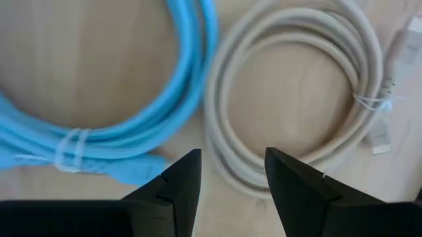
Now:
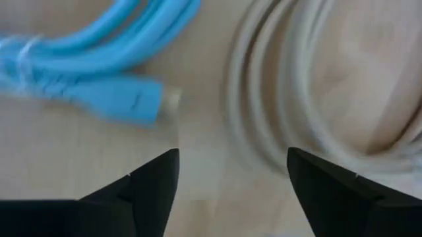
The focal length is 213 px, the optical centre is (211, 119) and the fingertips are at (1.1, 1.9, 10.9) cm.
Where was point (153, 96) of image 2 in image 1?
[160, 167]
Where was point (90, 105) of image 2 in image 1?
[118, 176]
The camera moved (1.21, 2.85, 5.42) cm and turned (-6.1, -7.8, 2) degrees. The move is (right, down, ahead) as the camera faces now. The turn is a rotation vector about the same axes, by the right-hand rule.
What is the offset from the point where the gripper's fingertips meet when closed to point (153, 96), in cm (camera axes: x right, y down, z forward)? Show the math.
Same point in image 1: (160, 167)
Lens distortion: small
Corrected for the turn = (160, 167) rotated by (6.1, 7.8, -2) degrees = (192, 144)
Shift in y = 144 - 96 = 48 px
Pixels from centre = 144 - 119 = 25 px
Depth = (focal length * move down - pixels from centre * move ahead) / shift = (213 * 2.85 - 25 * 5.42) / 48 = (607.05 - 135.5) / 48 = 471.55 / 48 = 9.8 cm
Right of the camera = (x - centre x) * depth / focal length = (153 - 211) * 9.8 / 213 = -2.7 cm
Down from the camera = (y - centre y) * depth / focal length = (96 - 119) * 9.8 / 213 = -1.1 cm
Offset = (right, down, depth) - fingertips = (-2.7, -1.1, 9.8) - (1.1, 1.9, 10.9) = (-3.8, -3.0, -1.1) cm
Would closing now pinch that exact spot? no
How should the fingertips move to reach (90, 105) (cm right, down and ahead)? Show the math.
Same point in image 1: (118, 176)
Lens distortion: small
Corrected for the turn = (118, 176) rotated by (6.1, 7.8, -2) degrees = (154, 153)
Shift in x = 154 - 90 = 64 px
Pixels from centre = 154 - 211 = -57 px
Depth = (focal length * move right - pixels from centre * move ahead) / shift = (213 * 1.21 - (-57) * 5.42) / 64 = (257.73 - (-308.94)) / 64 = 566.67 / 64 = 8.9 cm
Right of the camera = (x - centre x) * depth / focal length = (90 - 211) * 8.9 / 213 = -5.1 cm
Down from the camera = (y - centre y) * depth / focal length = (105 - 119) * 8.9 / 213 = -0.6 cm
Offset = (right, down, depth) - fingertips = (-5.1, -0.6, 8.9) - (1.1, 1.9, 10.9) = (-6.2, -2.5, -2.0) cm
Would closing now pinch that exact spot? no
